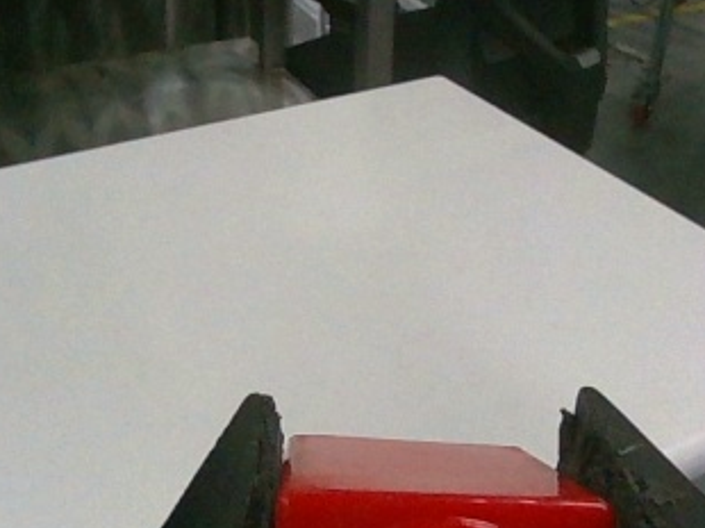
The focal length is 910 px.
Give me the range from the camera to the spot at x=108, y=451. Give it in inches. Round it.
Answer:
19
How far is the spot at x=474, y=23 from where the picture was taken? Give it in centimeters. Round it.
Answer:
142
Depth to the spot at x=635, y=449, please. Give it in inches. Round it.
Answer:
3
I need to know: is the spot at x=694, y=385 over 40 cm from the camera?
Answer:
yes
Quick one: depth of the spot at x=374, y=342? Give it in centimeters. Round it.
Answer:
56
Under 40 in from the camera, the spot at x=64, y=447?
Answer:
yes
